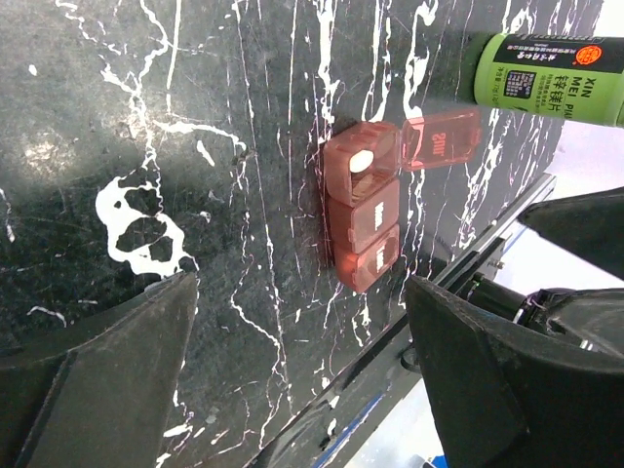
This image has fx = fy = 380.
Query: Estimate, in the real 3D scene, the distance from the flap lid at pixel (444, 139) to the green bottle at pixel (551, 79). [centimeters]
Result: 11.0 cm
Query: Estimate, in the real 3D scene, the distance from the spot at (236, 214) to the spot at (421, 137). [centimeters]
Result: 9.8 cm
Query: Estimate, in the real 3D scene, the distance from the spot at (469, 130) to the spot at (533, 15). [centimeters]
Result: 20.5 cm
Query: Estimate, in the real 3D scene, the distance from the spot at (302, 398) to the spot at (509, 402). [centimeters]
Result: 20.2 cm
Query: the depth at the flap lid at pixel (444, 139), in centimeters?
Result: 18.6 cm
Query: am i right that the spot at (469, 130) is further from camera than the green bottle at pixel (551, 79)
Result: No
